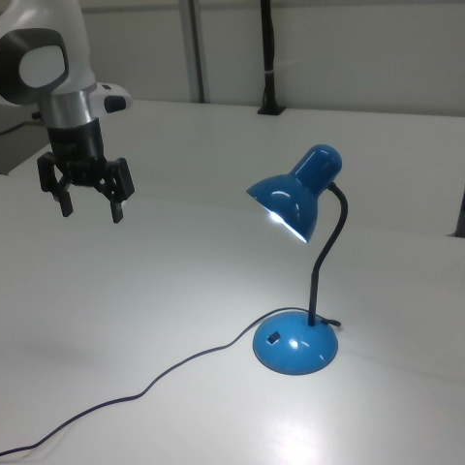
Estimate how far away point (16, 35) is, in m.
0.69
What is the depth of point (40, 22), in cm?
71.8
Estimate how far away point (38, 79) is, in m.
0.71
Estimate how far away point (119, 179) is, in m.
0.86
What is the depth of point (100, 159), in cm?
86.1
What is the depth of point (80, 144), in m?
0.83
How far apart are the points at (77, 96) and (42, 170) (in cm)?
16.2
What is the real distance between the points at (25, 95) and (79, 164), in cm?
17.6
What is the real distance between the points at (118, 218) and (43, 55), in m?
0.28
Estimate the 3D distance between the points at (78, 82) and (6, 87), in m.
0.12
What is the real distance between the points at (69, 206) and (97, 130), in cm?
15.7
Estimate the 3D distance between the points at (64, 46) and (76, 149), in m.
0.15
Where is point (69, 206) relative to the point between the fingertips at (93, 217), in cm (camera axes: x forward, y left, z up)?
1.1, 4.1, 1.7
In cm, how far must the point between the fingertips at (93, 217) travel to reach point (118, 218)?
5.2
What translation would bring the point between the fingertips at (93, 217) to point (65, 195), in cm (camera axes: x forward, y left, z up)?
-0.3, 4.4, 3.5
